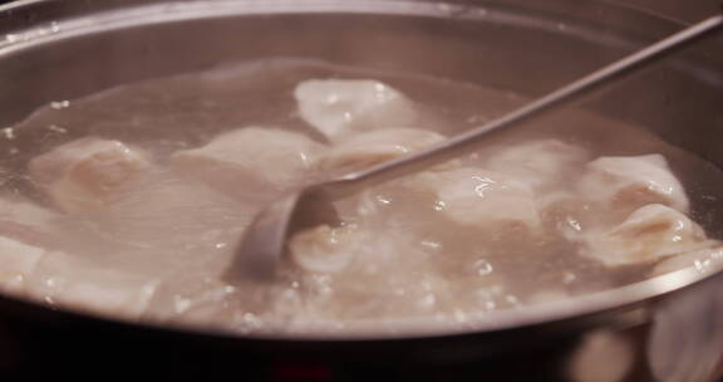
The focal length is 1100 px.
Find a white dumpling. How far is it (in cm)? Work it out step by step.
Pixel: (250, 161)
Edge pixels: (172, 167), (323, 147)
Apparent size = sqrt((323 - 172)^2 + (167 - 147)^2) = 152 px
Physical size: about 6.5 cm
Distance = focal length * physical size / apparent size = 1100 * 6.5 / 152 = 47.0 cm
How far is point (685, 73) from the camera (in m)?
0.519
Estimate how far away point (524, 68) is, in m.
0.573
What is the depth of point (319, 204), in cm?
42.3
